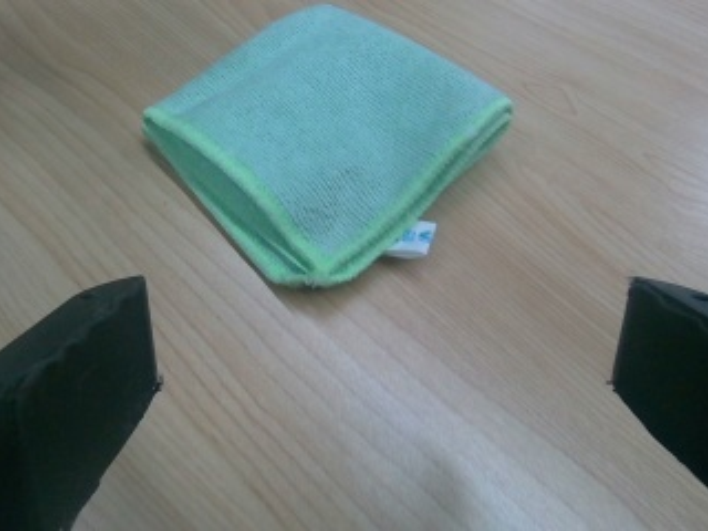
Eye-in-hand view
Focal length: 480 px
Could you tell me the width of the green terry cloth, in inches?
Approximately 4.8 inches.

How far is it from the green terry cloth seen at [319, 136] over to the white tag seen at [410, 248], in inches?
Approximately 2.4 inches.

